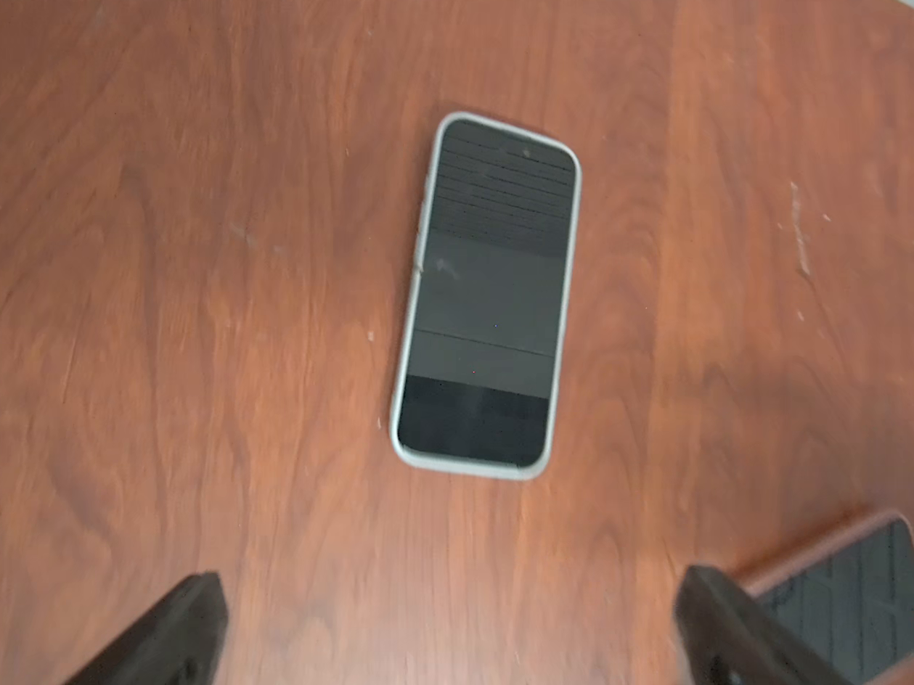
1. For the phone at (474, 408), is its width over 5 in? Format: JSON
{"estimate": false}
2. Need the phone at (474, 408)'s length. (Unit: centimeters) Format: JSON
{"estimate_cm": 15.1}
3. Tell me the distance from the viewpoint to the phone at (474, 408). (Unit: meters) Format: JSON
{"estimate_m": 0.213}
